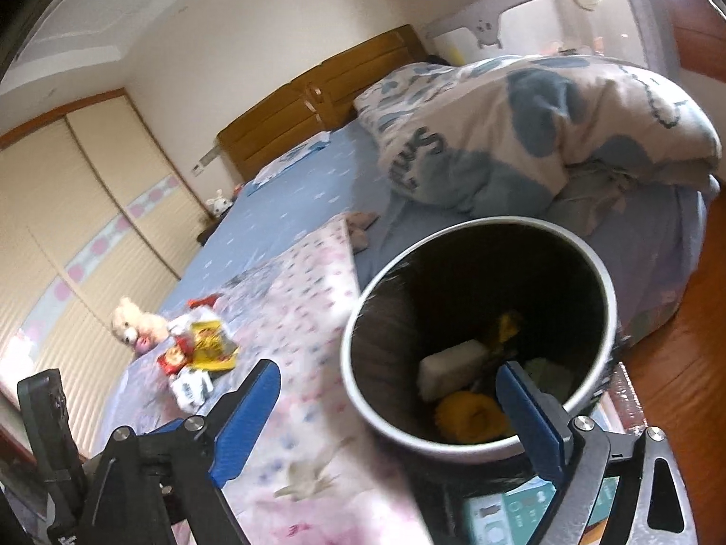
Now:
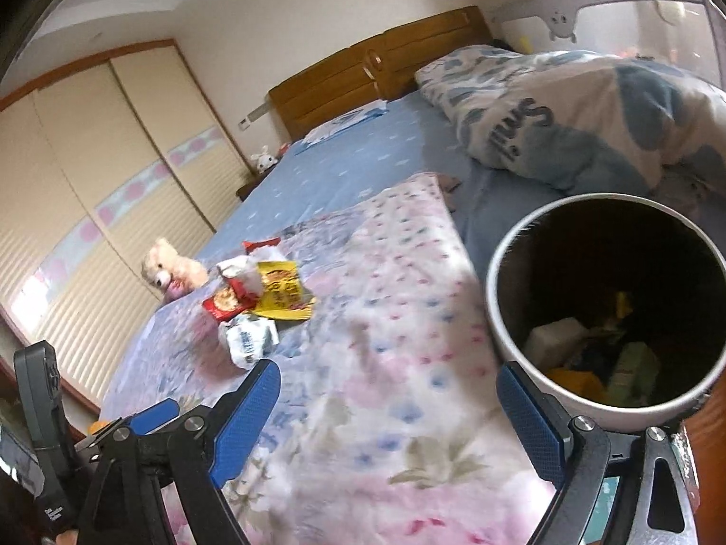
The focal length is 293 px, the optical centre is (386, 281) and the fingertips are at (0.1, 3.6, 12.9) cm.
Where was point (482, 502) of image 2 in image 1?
[335, 514]
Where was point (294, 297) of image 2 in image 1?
[219, 351]
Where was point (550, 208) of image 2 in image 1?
[418, 245]
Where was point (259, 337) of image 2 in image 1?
[197, 386]
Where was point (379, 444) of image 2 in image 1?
[272, 466]
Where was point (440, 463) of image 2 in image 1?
[307, 481]
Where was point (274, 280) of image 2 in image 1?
[203, 338]
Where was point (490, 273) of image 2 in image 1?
[349, 322]
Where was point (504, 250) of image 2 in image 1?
[366, 297]
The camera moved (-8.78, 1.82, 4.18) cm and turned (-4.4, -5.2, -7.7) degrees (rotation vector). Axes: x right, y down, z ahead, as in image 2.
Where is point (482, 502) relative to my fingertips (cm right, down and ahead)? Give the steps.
Same point in image 1: (335, 514)
Lens distortion: too large to triangulate
Depth ≈ 11.3 cm
Right of the camera ≈ 5.0 cm
Down from the camera ≈ 11.4 cm
From the fingertips = (right, down, depth) - fingertips = (5.0, 11.4, 11.3) - (0.1, 3.6, 12.9) = (4.9, 7.8, -1.6) cm
Between the fingers? no
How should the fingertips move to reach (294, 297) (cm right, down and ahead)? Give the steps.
Same point in image 1: (219, 351)
Lens distortion: too large to triangulate
Depth ≈ 28.3 cm
Right of the camera ≈ -9.1 cm
Down from the camera ≈ 1.6 cm
From the fingertips = (right, down, depth) - fingertips = (-9.1, 1.6, 28.3) - (0.1, 3.6, 12.9) = (-9.2, -2.0, 15.4) cm
Between the fingers? no
